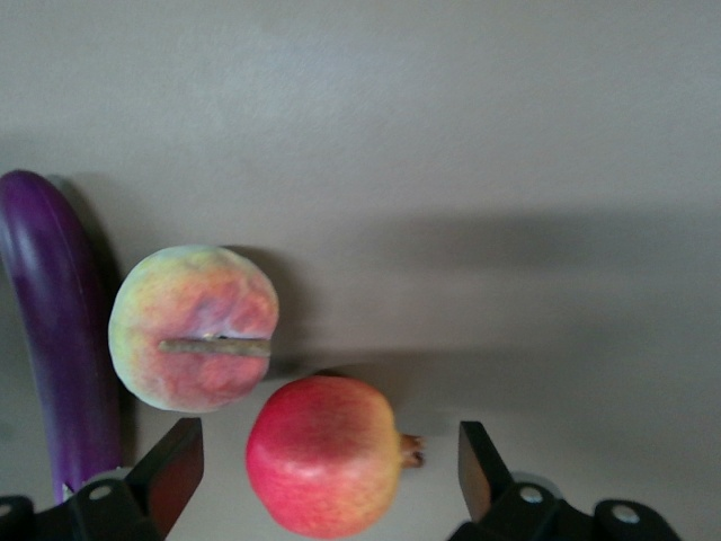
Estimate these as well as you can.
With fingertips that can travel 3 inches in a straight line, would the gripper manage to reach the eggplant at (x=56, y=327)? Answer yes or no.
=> no
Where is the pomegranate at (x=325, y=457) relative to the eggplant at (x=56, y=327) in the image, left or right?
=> right
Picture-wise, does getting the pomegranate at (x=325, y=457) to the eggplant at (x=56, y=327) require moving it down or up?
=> up
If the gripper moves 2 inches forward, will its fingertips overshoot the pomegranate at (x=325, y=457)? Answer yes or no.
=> yes
